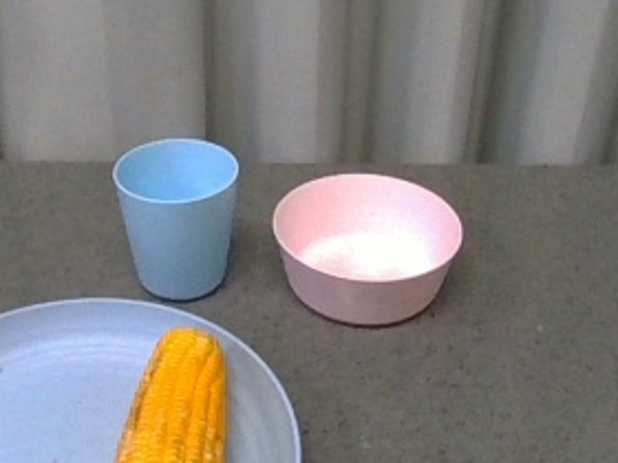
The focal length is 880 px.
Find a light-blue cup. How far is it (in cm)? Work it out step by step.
Pixel: (175, 232)
Endpoints: (124, 219), (232, 219)
Span in pixels = 232 - 124 = 108 px
Physical span ≈ 6.6 cm
Depth = focal length * physical span / span in pixels = 880 * 6.6 / 108 = 53.8 cm
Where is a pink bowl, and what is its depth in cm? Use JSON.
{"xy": [369, 243], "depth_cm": 60.5}
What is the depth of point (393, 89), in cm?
72.1
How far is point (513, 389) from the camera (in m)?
0.490
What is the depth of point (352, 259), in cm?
59.6
